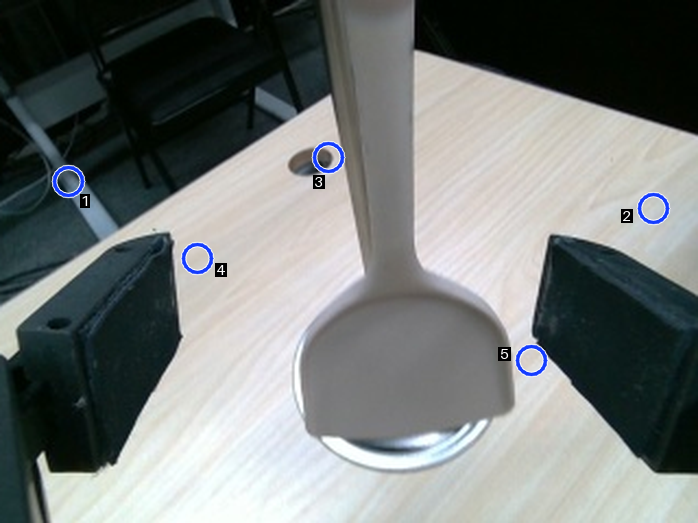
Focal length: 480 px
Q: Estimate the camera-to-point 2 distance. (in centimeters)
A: 41.7 centimetres
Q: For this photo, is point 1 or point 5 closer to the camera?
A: point 5
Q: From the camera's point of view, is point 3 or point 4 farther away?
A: point 3
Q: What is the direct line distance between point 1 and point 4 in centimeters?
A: 143.4 centimetres
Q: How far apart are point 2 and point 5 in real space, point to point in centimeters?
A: 19.2 centimetres
